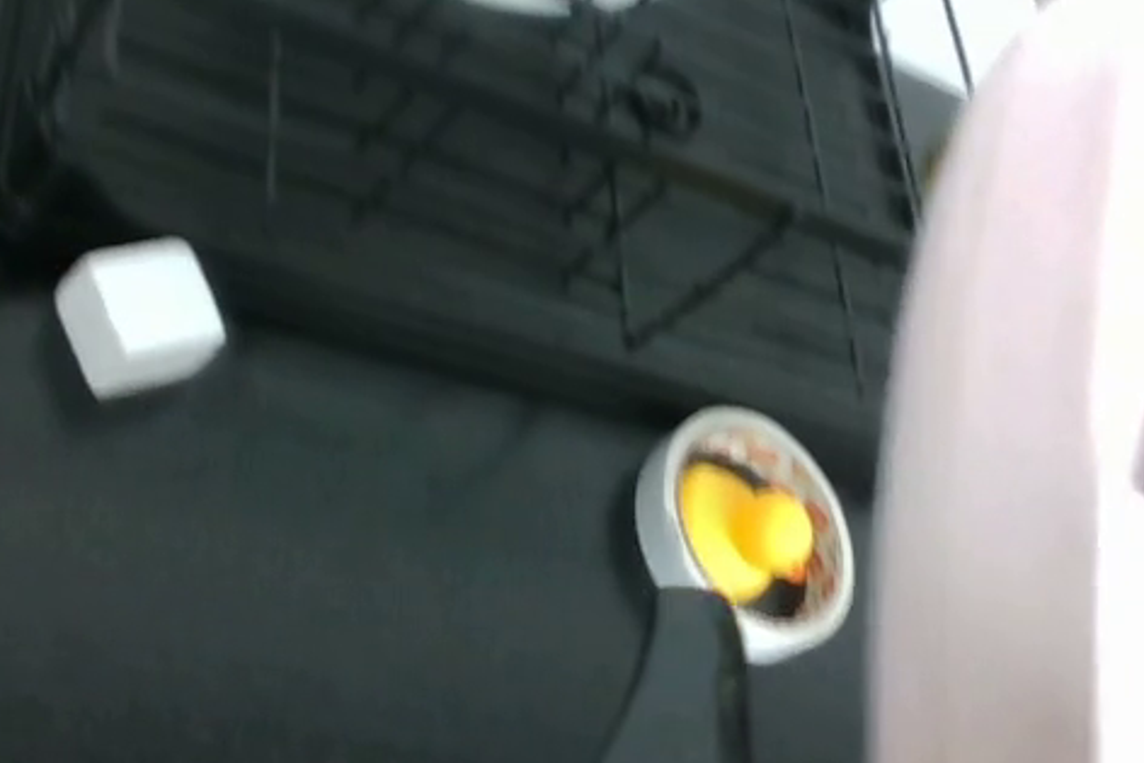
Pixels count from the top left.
Jaw opening for the white plug? In cm, please. Just the number.
Answer: 4.5
Compare the depth of the white plug and the rack. Which is farther?
Answer: rack
